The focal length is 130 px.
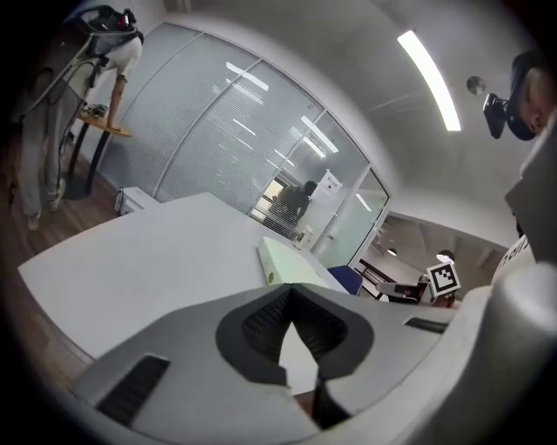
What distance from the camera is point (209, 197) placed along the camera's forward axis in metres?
0.76

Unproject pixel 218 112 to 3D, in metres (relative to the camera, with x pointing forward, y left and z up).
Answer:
(1.084, 0.709, 1.163)

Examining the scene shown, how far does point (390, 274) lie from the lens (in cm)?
341.4

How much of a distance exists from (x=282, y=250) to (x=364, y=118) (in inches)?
91.86

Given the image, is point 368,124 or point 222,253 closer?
point 222,253

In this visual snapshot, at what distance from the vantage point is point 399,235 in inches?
137.09

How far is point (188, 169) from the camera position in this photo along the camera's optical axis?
1174 mm

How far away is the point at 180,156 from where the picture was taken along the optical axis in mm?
1108

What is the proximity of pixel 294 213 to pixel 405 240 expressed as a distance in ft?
13.62

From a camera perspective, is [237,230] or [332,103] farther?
[332,103]

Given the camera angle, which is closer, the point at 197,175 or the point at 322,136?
the point at 197,175

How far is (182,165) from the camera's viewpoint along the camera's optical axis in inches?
44.92

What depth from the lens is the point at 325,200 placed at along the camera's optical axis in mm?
1732

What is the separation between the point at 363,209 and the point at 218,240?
2271 millimetres

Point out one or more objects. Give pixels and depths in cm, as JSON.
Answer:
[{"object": "folder", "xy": [291, 266], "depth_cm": 42.5}]

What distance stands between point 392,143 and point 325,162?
61.70 inches

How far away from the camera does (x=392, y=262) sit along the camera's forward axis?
3.53m

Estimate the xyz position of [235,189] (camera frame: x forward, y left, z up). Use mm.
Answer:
(1377, 536, 347)
